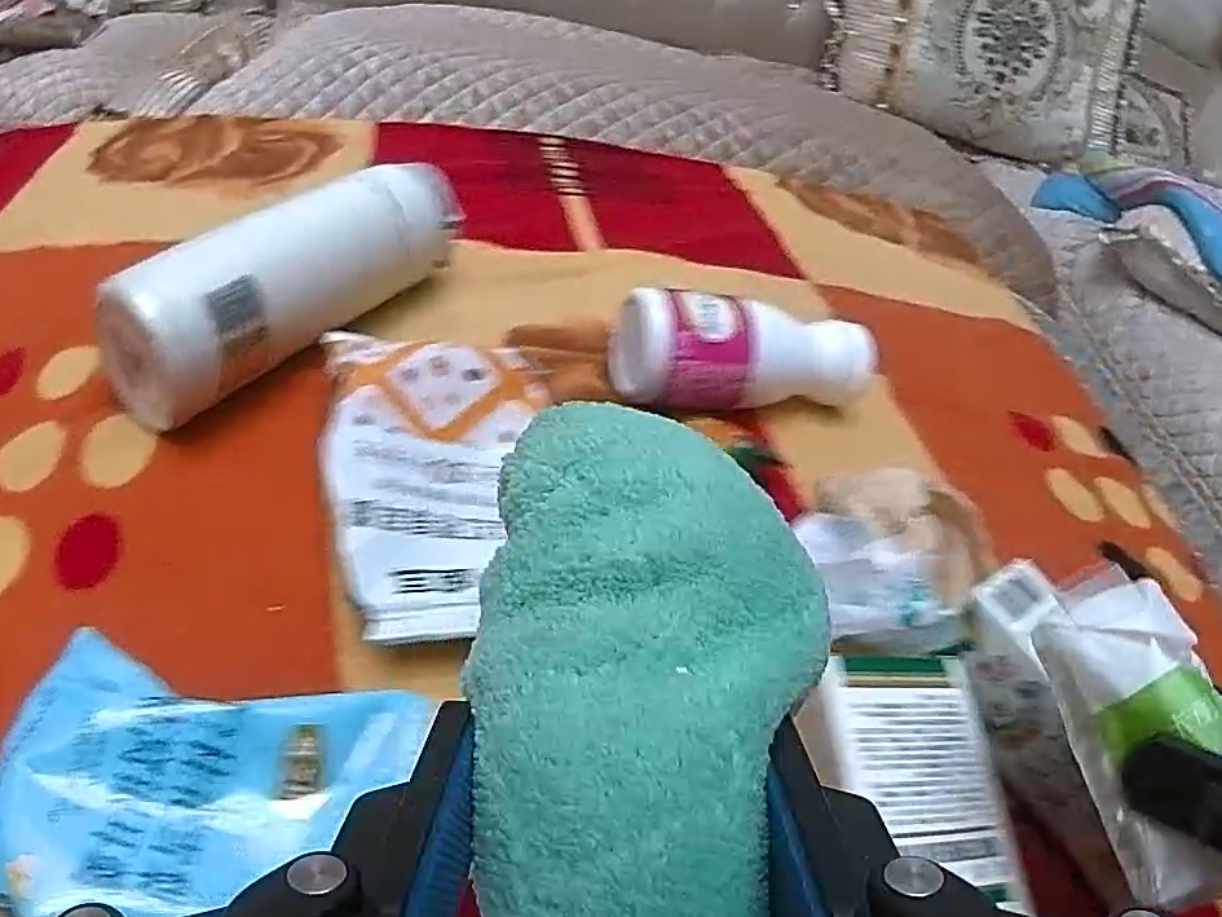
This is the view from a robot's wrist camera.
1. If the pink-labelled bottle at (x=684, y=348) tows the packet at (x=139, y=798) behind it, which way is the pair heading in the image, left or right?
Right
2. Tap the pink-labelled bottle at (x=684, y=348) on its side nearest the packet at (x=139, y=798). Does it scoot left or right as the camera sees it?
Right
